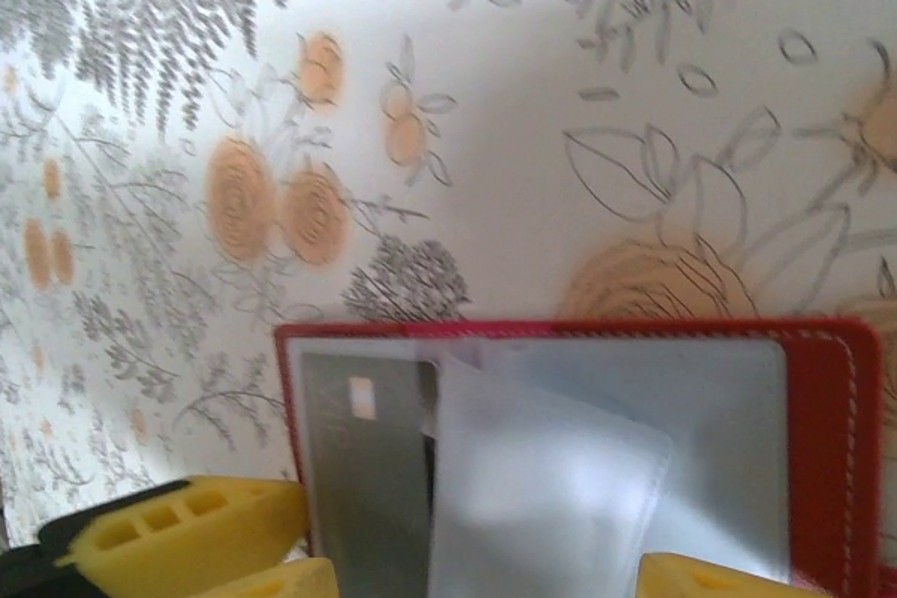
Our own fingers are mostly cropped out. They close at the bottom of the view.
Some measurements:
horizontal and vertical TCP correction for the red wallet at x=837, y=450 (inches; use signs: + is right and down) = (+2.3, -0.7)
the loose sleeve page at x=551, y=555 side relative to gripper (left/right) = right
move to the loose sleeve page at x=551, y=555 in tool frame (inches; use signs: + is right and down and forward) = (+0.6, +0.8, +1.1)
